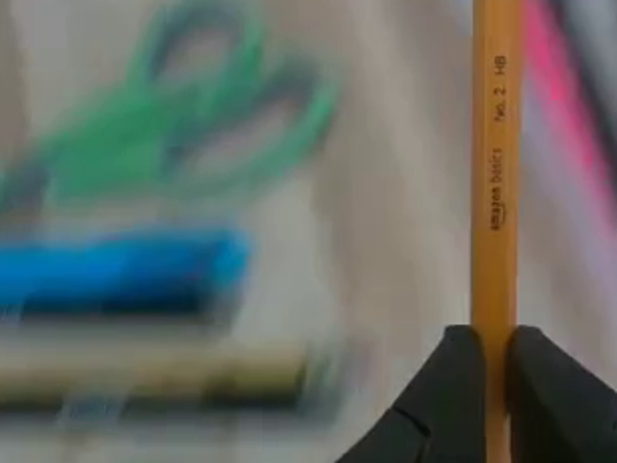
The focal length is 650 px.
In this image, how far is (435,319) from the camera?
0.704ft

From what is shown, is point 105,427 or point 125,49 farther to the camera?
point 125,49

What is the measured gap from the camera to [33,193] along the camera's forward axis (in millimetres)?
238

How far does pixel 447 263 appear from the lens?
22.0 cm

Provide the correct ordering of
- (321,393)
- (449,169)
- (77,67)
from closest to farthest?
(321,393) < (449,169) < (77,67)

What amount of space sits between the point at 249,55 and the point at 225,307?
9.5 cm

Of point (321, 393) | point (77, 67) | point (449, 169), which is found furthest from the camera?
point (77, 67)

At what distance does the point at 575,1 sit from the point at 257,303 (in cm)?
17.1

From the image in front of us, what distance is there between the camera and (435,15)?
25.3cm

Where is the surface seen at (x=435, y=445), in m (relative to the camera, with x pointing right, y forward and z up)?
(0.013, 0.064, -0.022)

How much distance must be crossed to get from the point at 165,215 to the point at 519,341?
0.163 meters

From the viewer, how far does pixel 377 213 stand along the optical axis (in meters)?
0.228

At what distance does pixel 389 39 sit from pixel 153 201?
10.6 cm

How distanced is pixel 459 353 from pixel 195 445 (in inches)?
5.50

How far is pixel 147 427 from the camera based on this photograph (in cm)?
21.2

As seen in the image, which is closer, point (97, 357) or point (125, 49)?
point (97, 357)

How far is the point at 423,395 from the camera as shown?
3.04 inches

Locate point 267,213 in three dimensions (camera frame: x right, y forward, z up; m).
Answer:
(-0.013, 0.231, 0.006)

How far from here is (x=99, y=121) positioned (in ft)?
0.795

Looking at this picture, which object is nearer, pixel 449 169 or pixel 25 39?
pixel 449 169

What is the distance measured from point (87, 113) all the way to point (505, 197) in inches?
7.45

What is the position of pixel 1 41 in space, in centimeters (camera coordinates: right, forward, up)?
(-11.1, 26.2, 7.0)

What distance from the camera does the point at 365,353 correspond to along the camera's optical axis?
213mm
